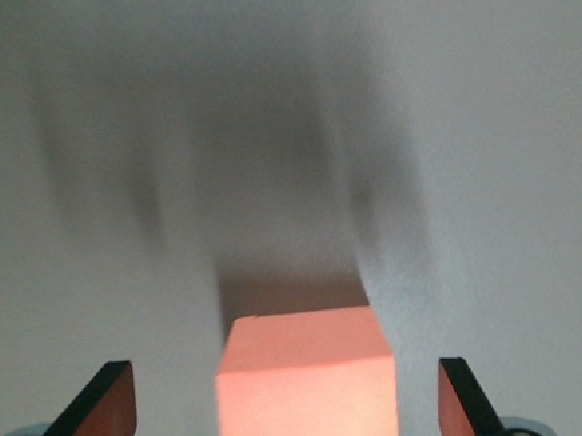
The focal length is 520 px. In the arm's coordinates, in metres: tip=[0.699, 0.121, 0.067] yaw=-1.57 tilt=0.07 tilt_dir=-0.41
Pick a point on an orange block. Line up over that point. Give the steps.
Orange block: pixel (306, 380)
Going straight down, the gripper lands at: (292, 303)
Error right in the picture: about 0.006 m
Error up in the picture: about -0.012 m
Picture right, in the arm's axes = (cos(yaw), sin(yaw)) = (cos(-1.57), sin(-1.57)) = (0.001, -1.000)
Picture up, in the arm's axes = (-sin(yaw), cos(yaw)) = (1.000, 0.001)
Move = error right * picture right + error up * picture up = 0.006 * (0.001, -1.000) + (-0.012) * (1.000, 0.001) = (-0.012, -0.006) m
New position = tip + move = (0.699, 0.121) + (-0.012, -0.006) = (0.687, 0.115) m
Length of the move = sqrt((-0.012)^2 + (-0.006)^2) = 0.013 m
Already lined up (within 0.02 m)? 0.013 < 0.02, so yes
